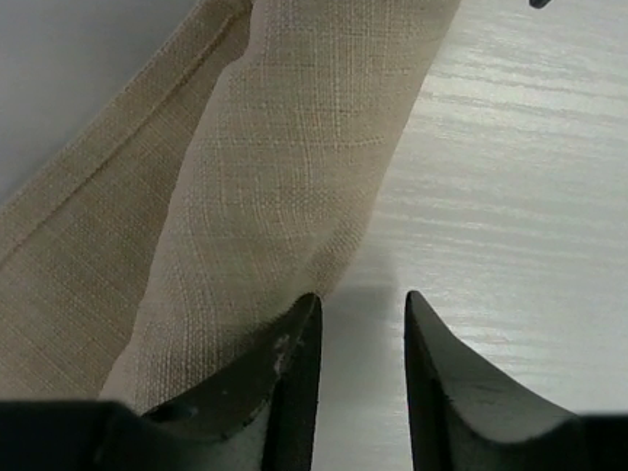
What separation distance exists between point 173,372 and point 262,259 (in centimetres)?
3.0

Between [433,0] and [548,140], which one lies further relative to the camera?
[548,140]

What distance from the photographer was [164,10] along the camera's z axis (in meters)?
0.15

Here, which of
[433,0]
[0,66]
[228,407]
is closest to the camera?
[228,407]

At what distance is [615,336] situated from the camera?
0.17 metres

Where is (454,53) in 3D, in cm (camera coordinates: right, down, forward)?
(3.8, -5.0, 15.2)

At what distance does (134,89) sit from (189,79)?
0.55 inches

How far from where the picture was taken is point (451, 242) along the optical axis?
159mm

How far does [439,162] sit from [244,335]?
7.2 centimetres

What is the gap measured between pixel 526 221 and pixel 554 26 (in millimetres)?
55

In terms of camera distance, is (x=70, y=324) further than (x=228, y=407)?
Yes

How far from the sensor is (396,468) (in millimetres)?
168

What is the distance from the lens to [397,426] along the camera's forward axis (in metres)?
0.17

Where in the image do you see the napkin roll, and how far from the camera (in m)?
(313, 130), 0.122 m

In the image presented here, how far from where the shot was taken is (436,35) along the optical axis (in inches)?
5.04

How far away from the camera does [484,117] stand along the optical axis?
0.15 m

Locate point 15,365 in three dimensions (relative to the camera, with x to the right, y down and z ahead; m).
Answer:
(-0.079, 0.035, 0.158)

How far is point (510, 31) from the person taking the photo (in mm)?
152
